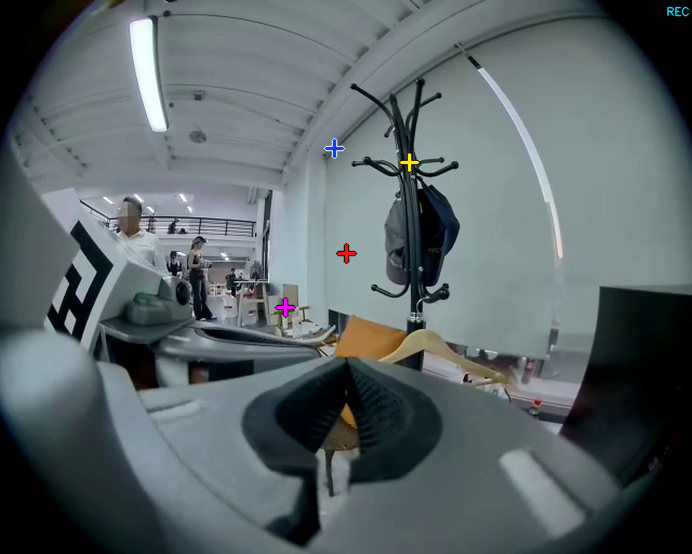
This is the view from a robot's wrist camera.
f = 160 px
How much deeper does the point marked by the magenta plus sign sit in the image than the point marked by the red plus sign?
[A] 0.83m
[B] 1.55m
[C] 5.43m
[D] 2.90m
[A] 0.83m
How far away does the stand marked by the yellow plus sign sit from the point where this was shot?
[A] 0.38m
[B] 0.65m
[A] 0.38m
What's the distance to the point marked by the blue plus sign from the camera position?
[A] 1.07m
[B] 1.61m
[B] 1.61m
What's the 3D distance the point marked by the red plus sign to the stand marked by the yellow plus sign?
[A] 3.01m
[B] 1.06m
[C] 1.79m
[B] 1.06m
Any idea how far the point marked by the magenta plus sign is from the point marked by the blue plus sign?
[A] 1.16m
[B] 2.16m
[B] 2.16m
